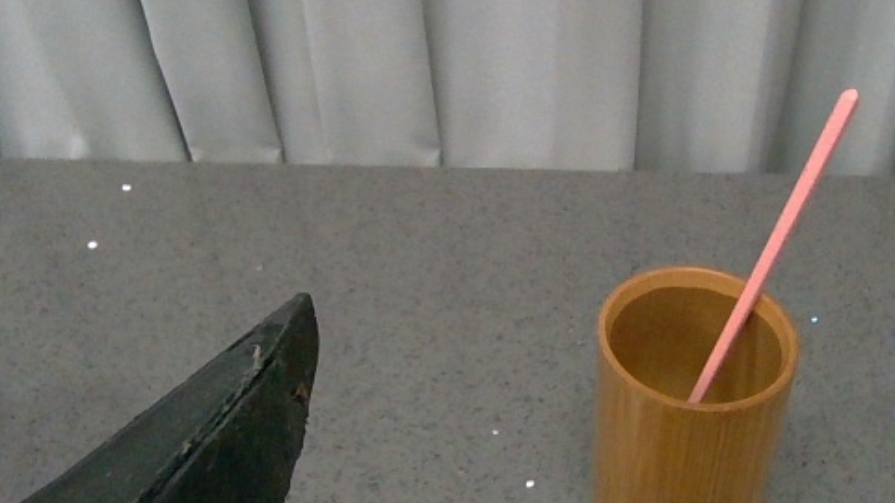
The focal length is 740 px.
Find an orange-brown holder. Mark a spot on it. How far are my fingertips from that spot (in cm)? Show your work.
Where the fingertips would meet: pixel (604, 313), depth ≈ 10.0 cm
Orange-brown holder: pixel (693, 420), depth ≈ 28.2 cm
Forward = object depth - fingertip depth = 28.2 - 10.0 = 18.2 cm
Right of the fingertips ≈ 4.8 cm
Down from the fingertips ≈ 8.2 cm
Distance = sqrt(forward^2 + right^2 + down^2) = sqrt(18.2^2 + 4.8^2 + 8.2^2) = 20.5 cm
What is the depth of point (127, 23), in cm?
59.1
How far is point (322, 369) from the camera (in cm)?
45.6
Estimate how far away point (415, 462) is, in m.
0.401
